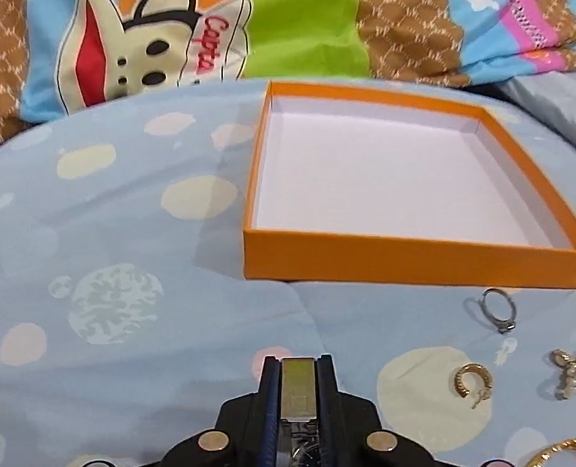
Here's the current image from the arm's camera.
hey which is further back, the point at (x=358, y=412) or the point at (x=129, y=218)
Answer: the point at (x=129, y=218)
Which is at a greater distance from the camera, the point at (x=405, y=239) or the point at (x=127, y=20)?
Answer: the point at (x=127, y=20)
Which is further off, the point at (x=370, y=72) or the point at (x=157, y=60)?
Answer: the point at (x=370, y=72)
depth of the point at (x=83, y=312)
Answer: about 6.7 inches
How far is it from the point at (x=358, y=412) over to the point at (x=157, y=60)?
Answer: about 15.4 inches
